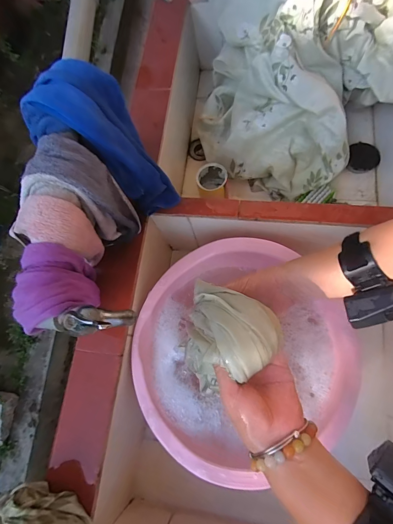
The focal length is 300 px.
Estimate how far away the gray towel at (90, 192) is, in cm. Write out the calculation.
Edges: (21, 177), (141, 228)
Real span ≈ 17.6 cm
Apparent span = √((141 - 21)² + (228 - 177)²) = 130 px
Distance = focal length · real span / apparent span = 300 · 17.6 / 130 = 40.6 cm
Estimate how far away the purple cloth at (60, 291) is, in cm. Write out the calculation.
Edges: (35, 243), (35, 335)
Real span ≈ 11.0 cm
Apparent span = 335 - 243 = 92 px
Distance = focal length · real span / apparent span = 300 · 11.0 / 92 = 35.9 cm
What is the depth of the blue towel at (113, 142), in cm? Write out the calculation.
Edges: (21, 99), (180, 199)
Real span ≈ 28.3 cm
Apparent span = √((180 - 21)² + (199 - 99)²) = 188 px
Distance = focal length · real span / apparent span = 300 · 28.3 / 188 = 45.2 cm
